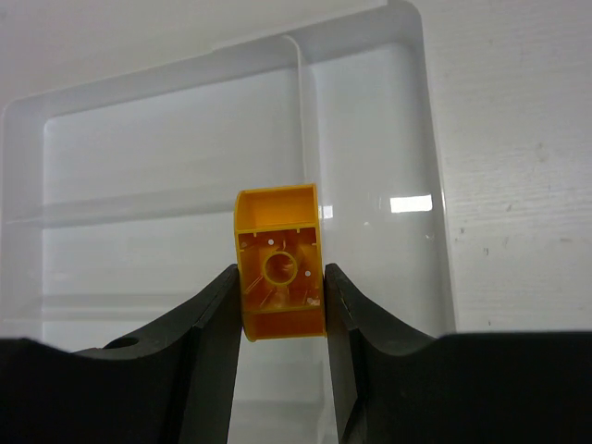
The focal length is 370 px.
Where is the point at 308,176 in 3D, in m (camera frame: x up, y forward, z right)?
(0.033, 0.249, 0.007)

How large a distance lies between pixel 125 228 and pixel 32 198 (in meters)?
0.10

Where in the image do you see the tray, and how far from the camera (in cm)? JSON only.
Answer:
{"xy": [138, 167], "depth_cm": 30.0}

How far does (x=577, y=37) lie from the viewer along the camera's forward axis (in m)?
0.22

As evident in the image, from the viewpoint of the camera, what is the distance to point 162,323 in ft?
0.29

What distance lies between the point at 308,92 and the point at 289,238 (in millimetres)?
154

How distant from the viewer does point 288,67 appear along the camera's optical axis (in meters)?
0.26

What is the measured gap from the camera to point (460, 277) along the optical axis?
0.23m

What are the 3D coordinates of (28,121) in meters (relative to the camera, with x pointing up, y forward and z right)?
(0.091, 0.319, -0.238)

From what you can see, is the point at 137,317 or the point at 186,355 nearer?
the point at 186,355

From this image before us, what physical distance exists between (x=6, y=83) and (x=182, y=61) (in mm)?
229

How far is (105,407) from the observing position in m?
0.05

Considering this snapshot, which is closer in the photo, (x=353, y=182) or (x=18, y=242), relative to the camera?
(x=353, y=182)

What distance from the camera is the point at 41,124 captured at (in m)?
0.33

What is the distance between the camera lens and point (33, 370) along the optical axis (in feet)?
0.12

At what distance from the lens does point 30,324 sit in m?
0.31

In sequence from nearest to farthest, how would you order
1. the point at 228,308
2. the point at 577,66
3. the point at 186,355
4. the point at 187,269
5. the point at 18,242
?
the point at 186,355 < the point at 228,308 < the point at 577,66 < the point at 187,269 < the point at 18,242
